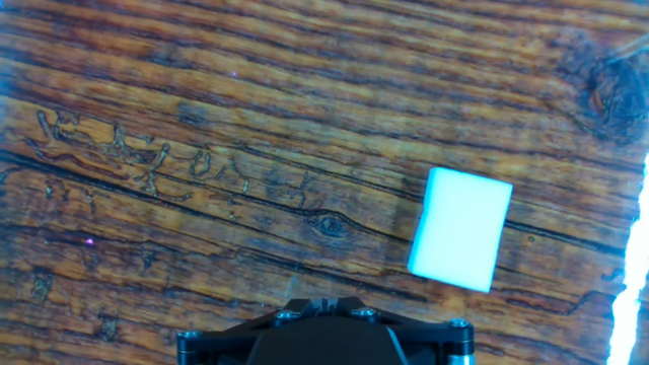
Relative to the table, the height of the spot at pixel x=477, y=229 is 30 millimeters.
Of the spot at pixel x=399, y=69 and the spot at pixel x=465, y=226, the spot at pixel x=399, y=69 is lower.
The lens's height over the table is 444 millimeters.
